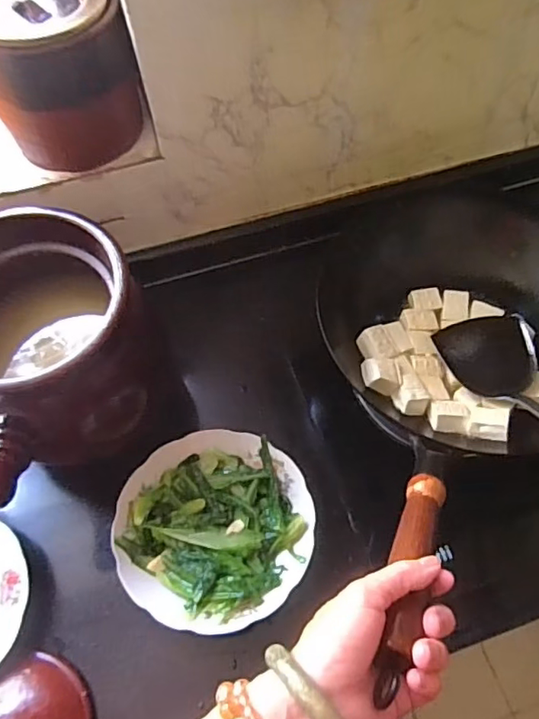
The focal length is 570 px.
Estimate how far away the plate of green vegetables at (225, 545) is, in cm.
58.8
